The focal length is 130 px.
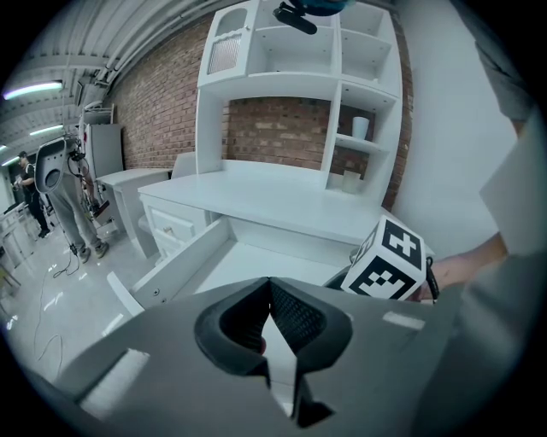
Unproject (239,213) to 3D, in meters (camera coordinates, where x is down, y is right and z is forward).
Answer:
(-0.009, -0.076, 0.294)

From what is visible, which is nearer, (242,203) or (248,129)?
(242,203)

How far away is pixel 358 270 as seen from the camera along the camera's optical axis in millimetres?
114

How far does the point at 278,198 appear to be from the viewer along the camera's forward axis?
407mm

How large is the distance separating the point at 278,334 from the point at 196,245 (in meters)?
0.24

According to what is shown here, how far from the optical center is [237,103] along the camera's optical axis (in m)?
0.75

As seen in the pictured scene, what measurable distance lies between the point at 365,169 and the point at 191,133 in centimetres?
144.2

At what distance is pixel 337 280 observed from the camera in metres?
0.21

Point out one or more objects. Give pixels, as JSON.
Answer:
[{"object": "shelved hutch", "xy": [299, 51]}, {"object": "person", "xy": [64, 197]}]

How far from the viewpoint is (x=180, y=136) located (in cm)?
95.8

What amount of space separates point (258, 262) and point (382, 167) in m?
0.68

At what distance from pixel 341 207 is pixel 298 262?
0.23 metres

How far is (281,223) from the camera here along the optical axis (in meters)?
0.27

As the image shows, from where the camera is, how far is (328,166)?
0.51m

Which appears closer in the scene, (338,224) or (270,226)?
(338,224)

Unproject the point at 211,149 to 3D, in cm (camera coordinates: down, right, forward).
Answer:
(-45.5, -40.7, 75.6)

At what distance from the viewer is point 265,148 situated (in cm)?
84.8

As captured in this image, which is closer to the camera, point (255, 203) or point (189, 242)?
point (189, 242)
